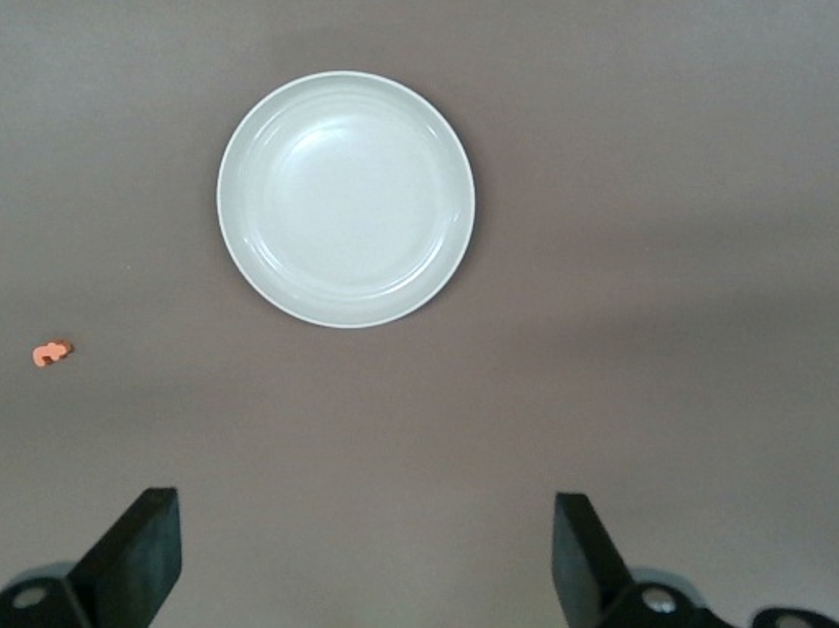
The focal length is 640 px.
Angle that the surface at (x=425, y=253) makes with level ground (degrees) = 23
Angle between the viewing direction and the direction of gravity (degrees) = 17
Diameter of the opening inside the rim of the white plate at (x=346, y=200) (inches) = 7
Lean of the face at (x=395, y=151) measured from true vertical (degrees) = 87
